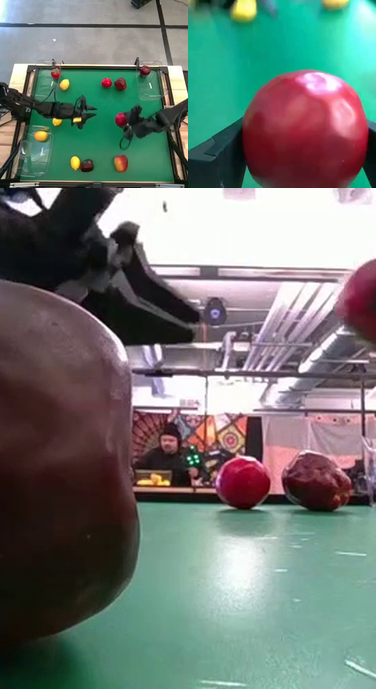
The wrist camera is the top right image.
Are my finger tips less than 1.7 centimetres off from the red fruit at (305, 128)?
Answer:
no
